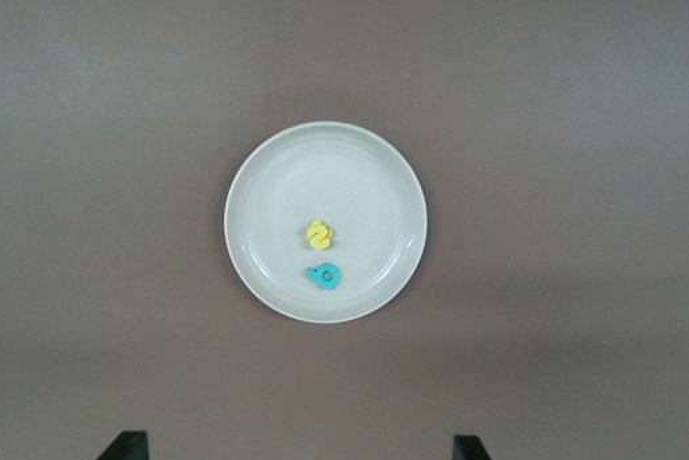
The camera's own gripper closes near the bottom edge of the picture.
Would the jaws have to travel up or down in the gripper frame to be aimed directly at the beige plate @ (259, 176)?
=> up
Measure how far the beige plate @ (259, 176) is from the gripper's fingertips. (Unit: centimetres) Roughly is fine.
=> 37 centimetres
